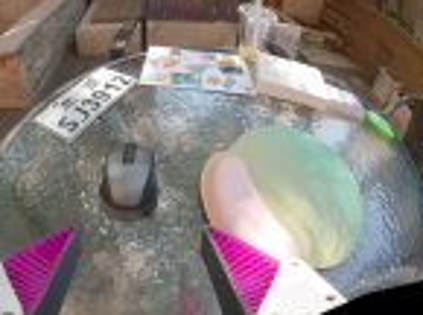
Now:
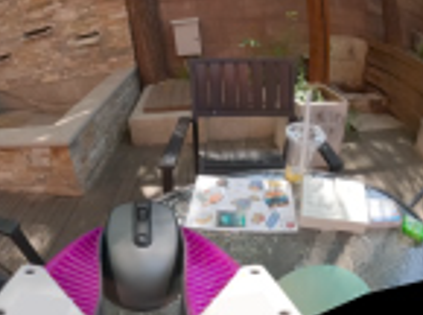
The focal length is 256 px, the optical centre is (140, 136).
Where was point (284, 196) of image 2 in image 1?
[238, 67]
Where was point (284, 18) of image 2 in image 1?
out of view
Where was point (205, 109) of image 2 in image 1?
[155, 10]
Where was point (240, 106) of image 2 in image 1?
[190, 9]
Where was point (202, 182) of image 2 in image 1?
[155, 50]
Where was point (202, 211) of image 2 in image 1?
[156, 72]
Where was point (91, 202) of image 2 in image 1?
hidden
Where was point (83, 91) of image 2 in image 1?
[28, 9]
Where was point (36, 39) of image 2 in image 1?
out of view
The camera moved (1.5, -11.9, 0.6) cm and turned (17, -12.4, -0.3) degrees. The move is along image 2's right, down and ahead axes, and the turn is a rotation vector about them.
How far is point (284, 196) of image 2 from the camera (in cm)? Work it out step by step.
Same point in image 1: (238, 67)
Lens distortion: too large to triangulate
Depth by eye ~ 43.9 cm
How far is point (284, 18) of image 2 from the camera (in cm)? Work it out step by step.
Same point in image 1: out of view, so can't triangulate
Depth by eye ~ 260.4 cm
